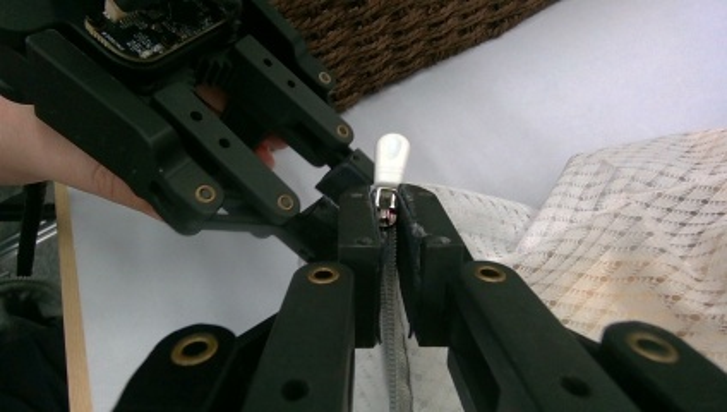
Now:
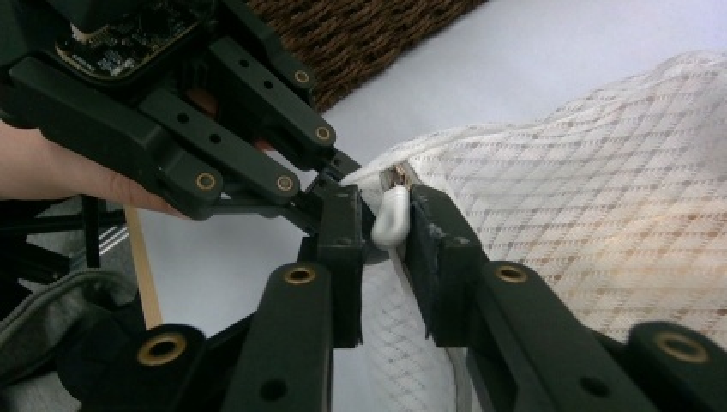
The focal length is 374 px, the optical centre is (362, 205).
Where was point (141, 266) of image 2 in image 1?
[69, 285]
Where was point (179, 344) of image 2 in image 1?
on the gripper
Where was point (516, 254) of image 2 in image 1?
hidden
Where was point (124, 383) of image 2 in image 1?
on the gripper
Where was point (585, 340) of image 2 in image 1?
on the gripper
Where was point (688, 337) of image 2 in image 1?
on the gripper
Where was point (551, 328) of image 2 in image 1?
on the gripper
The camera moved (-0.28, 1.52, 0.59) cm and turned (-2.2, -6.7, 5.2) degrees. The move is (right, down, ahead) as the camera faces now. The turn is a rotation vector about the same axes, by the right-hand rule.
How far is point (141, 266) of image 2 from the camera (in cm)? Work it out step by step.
Same point in image 1: (69, 285)
Lens distortion: small
With the camera's turn undone = (69, 285) rotated by (2.2, 6.7, -5.2) degrees = (143, 287)
Shift in y = 287 − 266 = 21 px
Pixels from centre = 287 − 205 = 82 px
Depth = (focal length × move down − pixels from centre × move ahead) ÷ shift = (374 × 1.52 − 82 × 0.59) ÷ 21 = (568.48 − 48.38) ÷ 21 = 520.1 ÷ 21 = 24.8 cm
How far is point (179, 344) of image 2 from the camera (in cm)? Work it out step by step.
Same point in image 1: it moves with the camera, so can't triangulate
Estimated depth ≈ 5.8 cm
